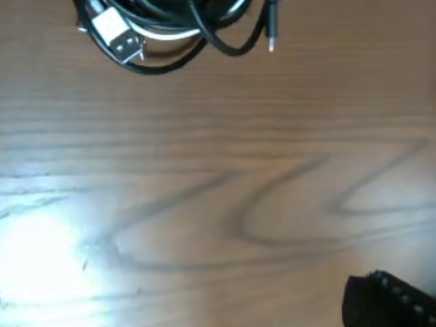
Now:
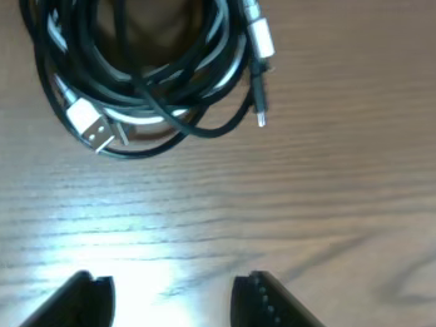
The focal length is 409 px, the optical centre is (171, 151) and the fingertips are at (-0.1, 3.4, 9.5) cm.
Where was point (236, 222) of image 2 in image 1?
[223, 141]
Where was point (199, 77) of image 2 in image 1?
[217, 0]
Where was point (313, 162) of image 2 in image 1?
[291, 91]
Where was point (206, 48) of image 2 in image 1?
out of view
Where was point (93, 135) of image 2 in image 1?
[120, 47]
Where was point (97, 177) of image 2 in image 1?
[106, 90]
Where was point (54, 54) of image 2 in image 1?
out of view
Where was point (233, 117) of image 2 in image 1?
[247, 40]
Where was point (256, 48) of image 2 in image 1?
out of view
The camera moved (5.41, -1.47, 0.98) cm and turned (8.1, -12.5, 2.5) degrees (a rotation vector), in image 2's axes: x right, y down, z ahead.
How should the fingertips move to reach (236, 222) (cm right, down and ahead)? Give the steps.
In image 1: (223, 141)
Lens distortion: small
Without the rotation = (223, 141) rotated by (-8.1, 12.5, -2.5) degrees = (319, 196)
Shift in x = 319 - 236 = 83 px
Pixels from centre = 319 - 171 = 148 px
Depth = (focal length * move right - pixels from centre * move ahead) / shift = (409 * 5.41 - 148 * 0.98) / 83 = (2212.69 - 145.04) / 83 = 2067.65 / 83 = 24.9 cm
Right of the camera = (x - centre x) * depth / focal length = (236 - 171) * 24.9 / 409 = 4.0 cm
Down from the camera = (y - centre y) * depth / focal length = (222 - 151) * 24.9 / 409 = 4.3 cm
Offset = (right, down, depth) - fingertips = (4.0, 4.3, 24.9) - (-0.1, 3.4, 9.5) = (4.1, 0.9, 15.4) cm
Is that point where the fingertips would close? no
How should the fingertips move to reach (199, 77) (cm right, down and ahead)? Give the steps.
In image 1: (217, 0)
Lens distortion: small
Without the rotation = (217, 0) rotated by (-8.1, 12.5, -2.5) degrees = (302, 54)
Shift in x = 302 - 199 = 103 px
Pixels from centre = 302 - 171 = 131 px
Depth = (focal length * move right - pixels from centre * move ahead) / shift = (409 * 5.41 - 131 * 0.98) / 103 = (2212.69 - 128.38) / 103 = 2084.31 / 103 = 20.2 cm
Right of the camera = (x - centre x) * depth / focal length = (199 - 171) * 20.2 / 409 = 1.4 cm
Down from the camera = (y - centre y) * depth / focal length = (77 - 151) * 20.2 / 409 = -3.7 cm
Offset = (right, down, depth) - fingertips = (1.4, -3.7, 20.2) - (-0.1, 3.4, 9.5) = (1.5, -7.1, 10.7) cm
Is that point where the fingertips would close? no
